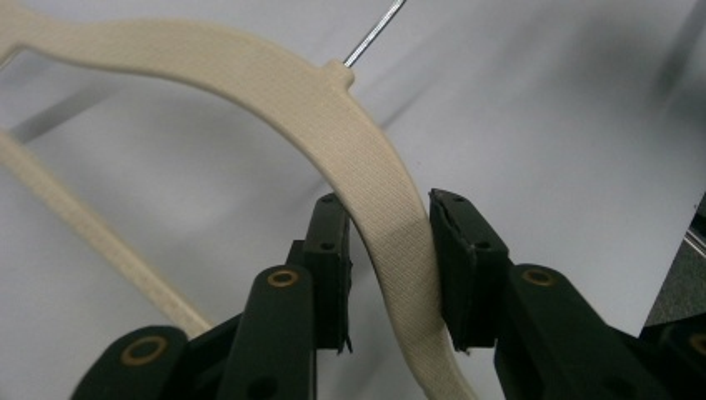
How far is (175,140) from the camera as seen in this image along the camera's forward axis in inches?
4.84

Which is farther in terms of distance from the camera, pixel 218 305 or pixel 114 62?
pixel 218 305

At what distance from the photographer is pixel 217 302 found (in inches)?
4.28

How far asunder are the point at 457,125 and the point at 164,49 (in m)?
0.112

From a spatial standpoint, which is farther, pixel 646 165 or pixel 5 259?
pixel 646 165

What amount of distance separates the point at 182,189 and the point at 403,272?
0.078m

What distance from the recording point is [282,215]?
0.402 ft

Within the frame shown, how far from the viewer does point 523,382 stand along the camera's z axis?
2.66 inches

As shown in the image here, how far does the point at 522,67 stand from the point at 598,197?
0.227ft

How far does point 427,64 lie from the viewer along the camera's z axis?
0.160m

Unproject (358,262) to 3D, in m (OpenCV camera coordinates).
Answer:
(0.002, 0.018, 0.104)

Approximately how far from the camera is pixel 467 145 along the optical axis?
0.490ft

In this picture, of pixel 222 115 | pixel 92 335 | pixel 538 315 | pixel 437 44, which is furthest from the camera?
pixel 437 44

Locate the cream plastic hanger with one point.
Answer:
(252, 75)

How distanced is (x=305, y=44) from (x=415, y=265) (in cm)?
10.8

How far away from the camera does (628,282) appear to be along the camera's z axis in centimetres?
14.3

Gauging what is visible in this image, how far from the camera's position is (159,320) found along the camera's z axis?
0.088m

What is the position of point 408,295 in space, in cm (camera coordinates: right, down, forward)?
(1.3, 2.3, 8.7)
